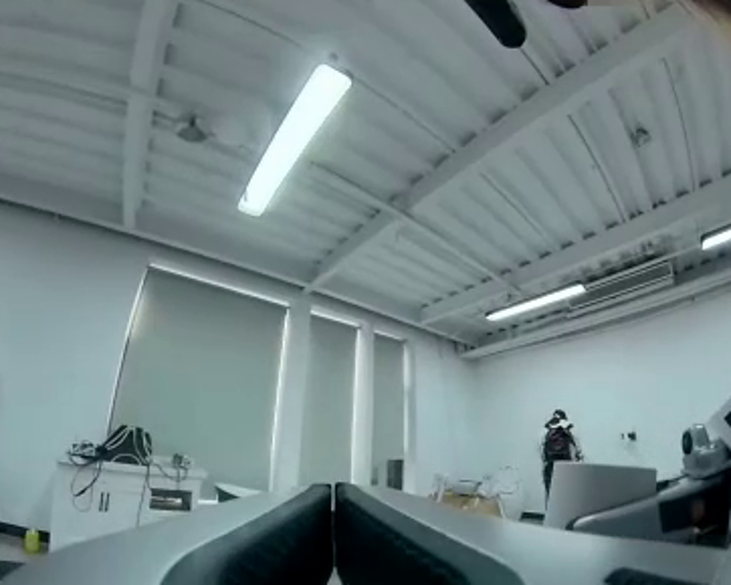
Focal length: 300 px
I'd like the distance from the camera to the spot at pixel x=574, y=347. I need it in feet.

15

Which of these is closer to the viewer: the spot at pixel x=528, y=222 or the spot at pixel x=380, y=473?

spot at pixel x=528, y=222

How far back from the lens is the spot at pixel x=95, y=475, in feet?

5

